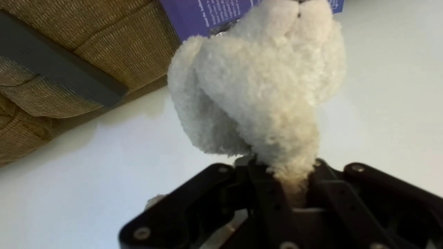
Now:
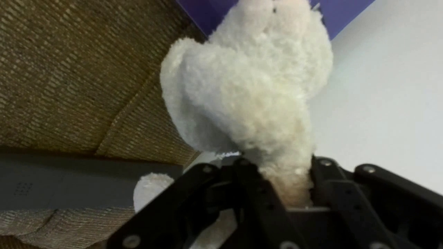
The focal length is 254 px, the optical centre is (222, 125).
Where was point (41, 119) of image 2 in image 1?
[49, 16]
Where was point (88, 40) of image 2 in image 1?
out of view
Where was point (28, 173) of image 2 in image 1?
[32, 42]
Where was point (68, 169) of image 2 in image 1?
[55, 51]
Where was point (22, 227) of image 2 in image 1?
[8, 79]
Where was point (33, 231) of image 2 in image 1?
[13, 85]
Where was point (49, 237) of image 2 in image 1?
[23, 94]
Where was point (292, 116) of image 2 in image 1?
moved
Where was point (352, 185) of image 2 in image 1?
on the gripper
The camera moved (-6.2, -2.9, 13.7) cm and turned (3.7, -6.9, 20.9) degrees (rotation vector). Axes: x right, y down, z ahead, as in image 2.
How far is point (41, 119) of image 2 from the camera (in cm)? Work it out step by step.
In image 1: (49, 16)
Lens distortion: small
Corrected for the turn = (49, 16) rotated by (-3.7, 6.9, -20.9) degrees = (71, 99)
Disparity in x = 71 - 41 = 30 px
Pixels from centre = 71 - 222 = -151 px
Depth = (focal length * move right - pixels from centre * move ahead) / disparity = (254 * (-6.2) - (-151) * 13.7) / 30 = (-1574.8 - (-2068.7)) / 30 = 493.9 / 30 = 16.5 cm
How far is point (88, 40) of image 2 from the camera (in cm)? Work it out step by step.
In image 1: out of view, so can't triangulate
Depth by eye: about 16.1 cm
